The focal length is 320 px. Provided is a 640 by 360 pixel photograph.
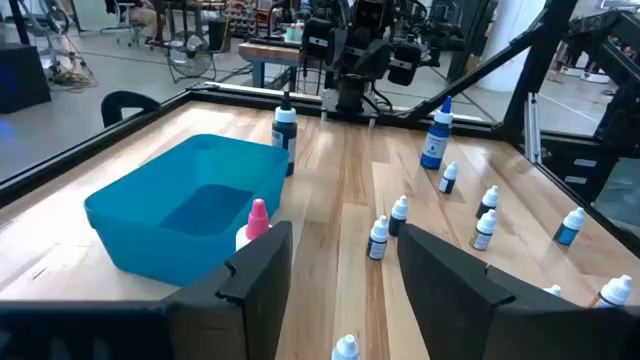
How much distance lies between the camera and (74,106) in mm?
2985

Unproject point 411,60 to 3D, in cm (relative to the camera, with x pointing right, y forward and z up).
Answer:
(13.6, 49.4, 18.8)

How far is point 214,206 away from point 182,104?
0.415 m

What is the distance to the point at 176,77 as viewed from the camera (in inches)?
150.40

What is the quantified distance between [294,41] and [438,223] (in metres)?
1.745

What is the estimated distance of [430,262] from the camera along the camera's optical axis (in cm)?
8.3

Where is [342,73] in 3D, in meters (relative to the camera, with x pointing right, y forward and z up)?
(0.042, 0.673, 0.228)

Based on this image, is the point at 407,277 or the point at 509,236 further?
the point at 509,236

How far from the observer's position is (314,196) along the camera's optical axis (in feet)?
1.414

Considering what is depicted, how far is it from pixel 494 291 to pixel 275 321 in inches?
1.99

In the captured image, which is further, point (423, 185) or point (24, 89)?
point (24, 89)

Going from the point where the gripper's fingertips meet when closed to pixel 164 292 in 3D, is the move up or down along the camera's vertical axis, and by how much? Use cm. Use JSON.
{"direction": "down", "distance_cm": 7.3}

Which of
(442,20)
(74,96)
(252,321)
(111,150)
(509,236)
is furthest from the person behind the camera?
(74,96)

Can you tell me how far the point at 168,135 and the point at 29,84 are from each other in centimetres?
333.3

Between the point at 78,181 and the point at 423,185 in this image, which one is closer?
the point at 78,181

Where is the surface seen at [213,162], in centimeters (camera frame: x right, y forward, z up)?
(-13.4, 39.8, 2.5)

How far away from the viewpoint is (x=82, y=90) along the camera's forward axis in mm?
3415

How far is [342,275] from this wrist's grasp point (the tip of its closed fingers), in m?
0.213

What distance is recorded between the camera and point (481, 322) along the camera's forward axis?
0.063 meters

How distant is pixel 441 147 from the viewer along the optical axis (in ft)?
1.730

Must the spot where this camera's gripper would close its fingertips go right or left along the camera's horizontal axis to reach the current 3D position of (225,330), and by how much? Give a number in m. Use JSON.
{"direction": "left", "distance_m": 0.024}

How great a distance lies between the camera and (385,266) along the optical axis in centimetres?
32.8

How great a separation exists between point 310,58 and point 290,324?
1.409 ft

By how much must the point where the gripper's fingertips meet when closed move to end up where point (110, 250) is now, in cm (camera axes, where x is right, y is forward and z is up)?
(-19.0, 16.3, -3.8)

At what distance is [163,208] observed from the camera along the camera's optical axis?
357 mm

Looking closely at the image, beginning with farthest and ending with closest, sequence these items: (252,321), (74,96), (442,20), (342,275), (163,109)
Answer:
(74,96) → (442,20) → (163,109) → (342,275) → (252,321)

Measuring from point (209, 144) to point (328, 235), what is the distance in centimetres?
17.9
